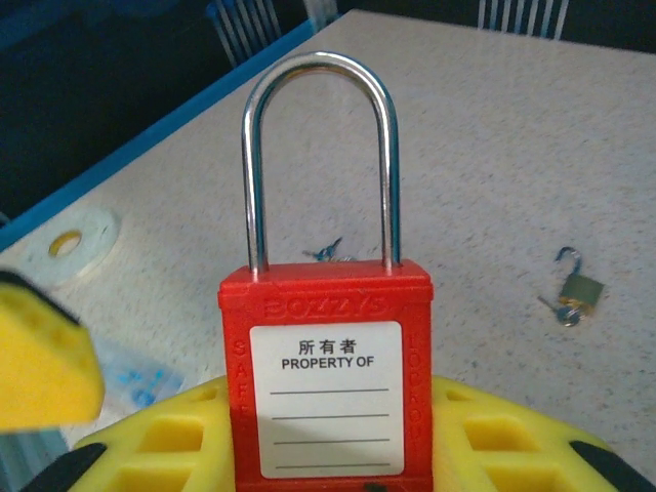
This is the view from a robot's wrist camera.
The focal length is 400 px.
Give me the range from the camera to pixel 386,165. Maybe 8 cm.
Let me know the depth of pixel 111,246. The camera is 46 cm from pixel 111,246.
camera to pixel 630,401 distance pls Its depth is about 26 cm.
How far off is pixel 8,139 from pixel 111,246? Around 23 cm, point to point.
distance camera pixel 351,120 Approximately 52 cm.
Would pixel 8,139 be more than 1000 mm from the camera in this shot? no
